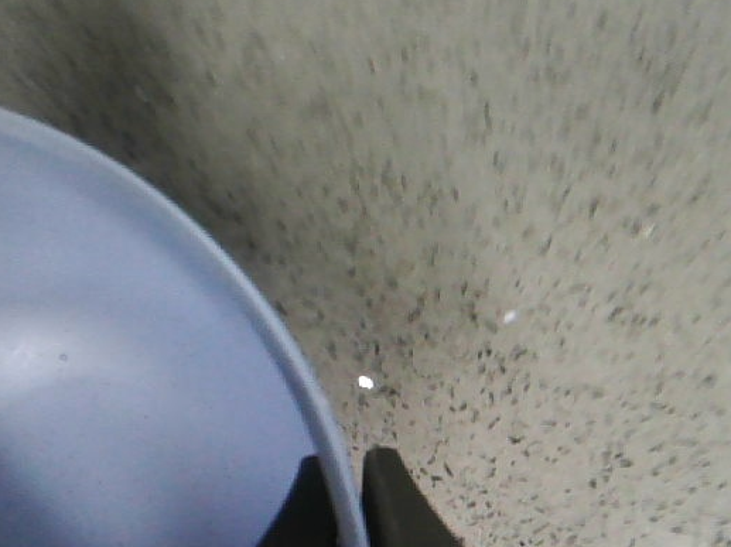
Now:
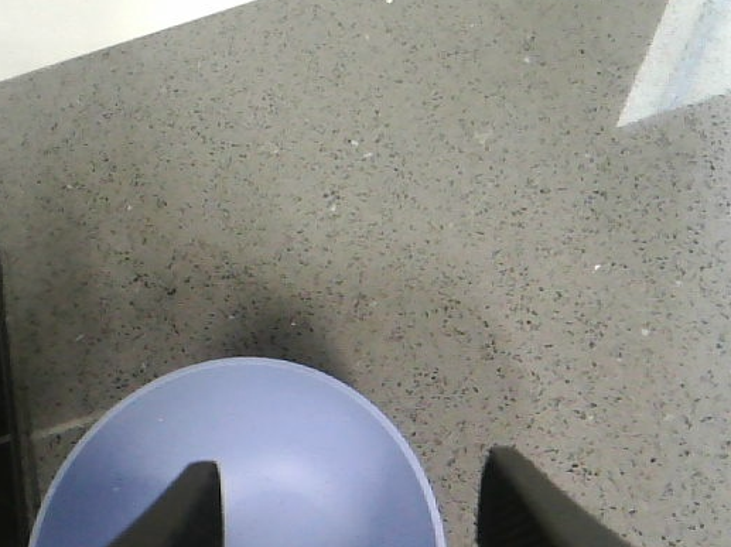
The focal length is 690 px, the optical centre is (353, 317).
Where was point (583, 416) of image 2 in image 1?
[639, 229]
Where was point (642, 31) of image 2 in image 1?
out of view
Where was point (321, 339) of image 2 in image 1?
[187, 115]
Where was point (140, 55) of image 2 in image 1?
out of view
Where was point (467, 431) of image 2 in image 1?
[442, 266]
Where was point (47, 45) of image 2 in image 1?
out of view
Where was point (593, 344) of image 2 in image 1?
[663, 99]
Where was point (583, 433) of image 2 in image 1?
[638, 258]
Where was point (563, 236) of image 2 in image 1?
out of view
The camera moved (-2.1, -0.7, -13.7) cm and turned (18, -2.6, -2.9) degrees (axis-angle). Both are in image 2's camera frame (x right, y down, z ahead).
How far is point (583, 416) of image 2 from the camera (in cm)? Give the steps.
In image 1: (639, 229)
Lens distortion: small
Without the rotation = (639, 229) rotated by (-18, 2.6, 2.9) degrees = (679, 464)
Parallax in x = 679 - 583 = 96 px
Pixels from centre = 679 - 353 = 326 px
Depth = (focal length · move right - pixels from centre · move ahead) / parallax = (690 · (-2.1) - 326 · (-13.7)) / 96 = (-1449 - (-4466.2)) / 96 = 3017.2 / 96 = 31.4 cm
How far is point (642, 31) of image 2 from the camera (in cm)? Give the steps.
In image 1: out of view, so can't triangulate
Depth ≈ 38.9 cm
